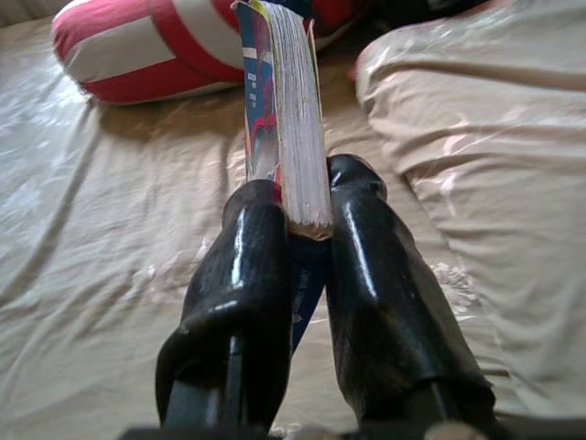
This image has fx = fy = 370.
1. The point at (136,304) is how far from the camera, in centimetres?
46.1 centimetres
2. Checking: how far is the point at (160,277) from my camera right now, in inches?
18.8 inches
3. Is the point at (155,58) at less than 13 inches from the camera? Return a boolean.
False
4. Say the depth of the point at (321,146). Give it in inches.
3.5 inches
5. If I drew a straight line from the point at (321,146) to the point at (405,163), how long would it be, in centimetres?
40.1 centimetres
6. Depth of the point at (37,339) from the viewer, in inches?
18.0 inches
